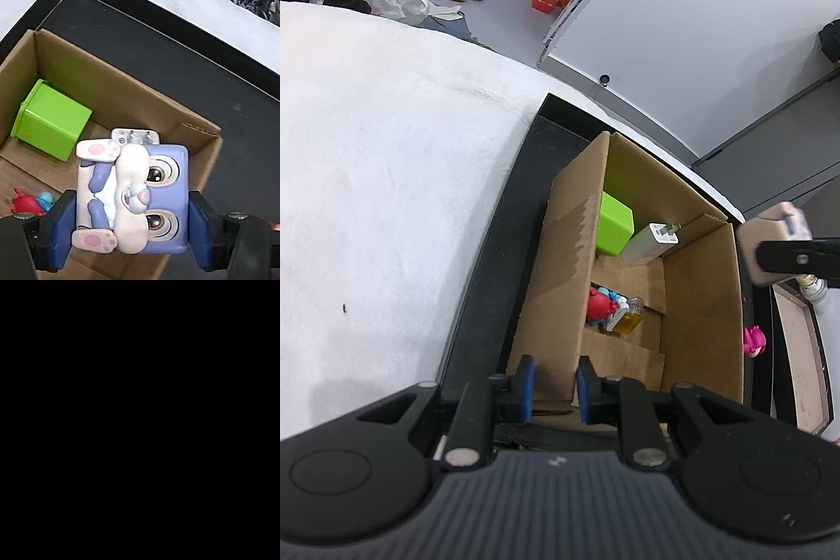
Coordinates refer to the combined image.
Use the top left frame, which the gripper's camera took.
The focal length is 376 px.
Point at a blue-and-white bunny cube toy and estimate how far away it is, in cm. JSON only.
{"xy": [132, 197], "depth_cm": 12.6}
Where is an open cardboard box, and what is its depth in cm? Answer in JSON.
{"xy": [1, 99], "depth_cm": 25.9}
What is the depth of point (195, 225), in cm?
11.7
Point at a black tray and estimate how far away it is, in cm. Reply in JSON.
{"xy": [274, 140], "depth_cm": 36.6}
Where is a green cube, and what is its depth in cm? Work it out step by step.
Pixel: (52, 122)
Edges: (20, 105), (81, 135)
Span in the image = √((81 - 20)² + (135 - 105)²) = 68 px
True span ≈ 5.2 cm
Depth = focal length × true span / span in the image = 376 × 5.2 / 68 = 28.8 cm
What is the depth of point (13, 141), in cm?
31.1
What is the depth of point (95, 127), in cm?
32.3
